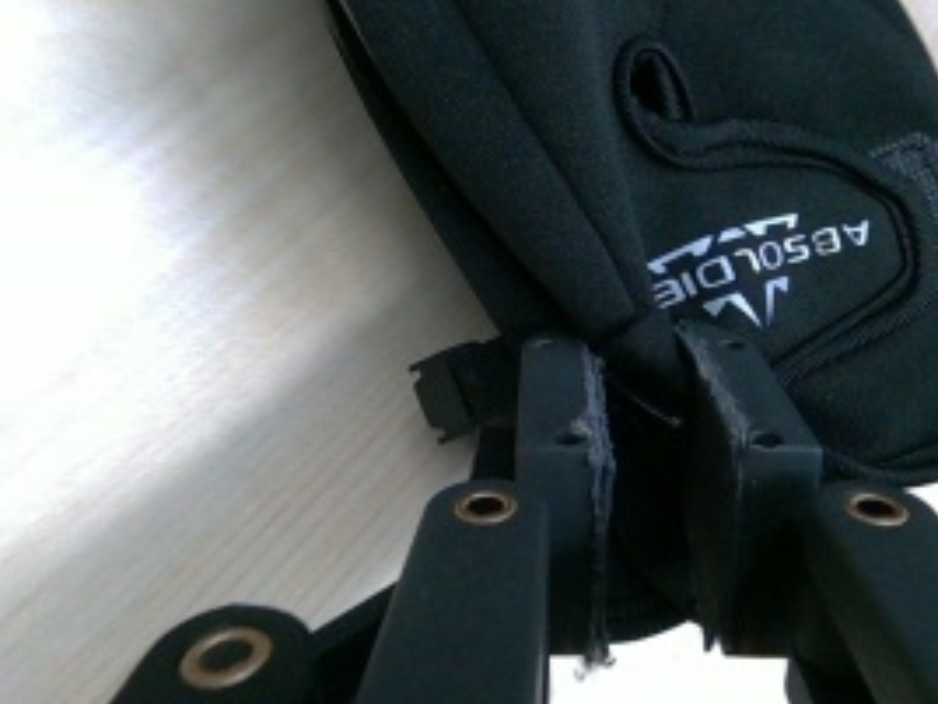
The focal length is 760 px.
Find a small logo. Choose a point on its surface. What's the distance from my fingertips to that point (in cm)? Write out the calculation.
Where the fingertips would meet: pixel (632, 390), depth ~ 11.4 cm
Small logo: pixel (722, 271), depth ~ 12.0 cm
Ahead = object depth - fingertip depth = 12.0 - 11.4 = 0.6 cm
Right of the fingertips ~ 1.5 cm
Down from the fingertips ~ -1.8 cm
Distance = sqrt(ahead**2 + right**2 + down**2) = sqrt(0.6**2 + 1.5**2 + (-1.8)**2) = 2.4 cm
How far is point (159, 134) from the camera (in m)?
0.129
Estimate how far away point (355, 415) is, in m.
0.130
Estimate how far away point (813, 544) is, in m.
0.071
